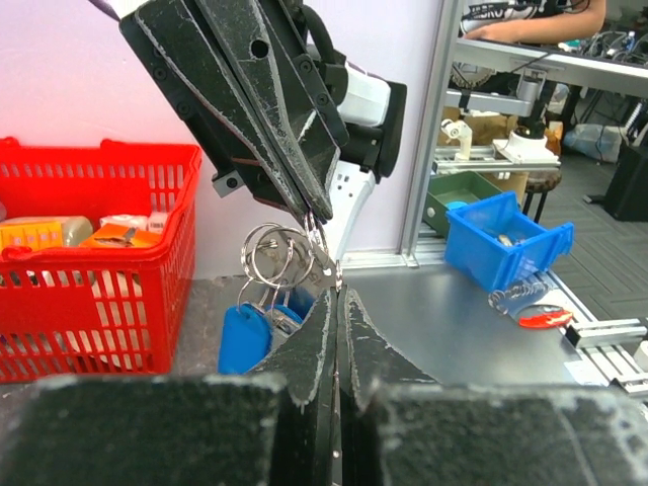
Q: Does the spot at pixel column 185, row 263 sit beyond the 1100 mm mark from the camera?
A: No.
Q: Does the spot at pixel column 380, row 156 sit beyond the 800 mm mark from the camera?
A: No.
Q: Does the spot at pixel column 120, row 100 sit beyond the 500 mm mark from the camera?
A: Yes.
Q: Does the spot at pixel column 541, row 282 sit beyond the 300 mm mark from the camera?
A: Yes.
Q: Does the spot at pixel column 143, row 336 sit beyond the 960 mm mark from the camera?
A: No.
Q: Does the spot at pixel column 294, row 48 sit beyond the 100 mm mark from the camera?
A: Yes.
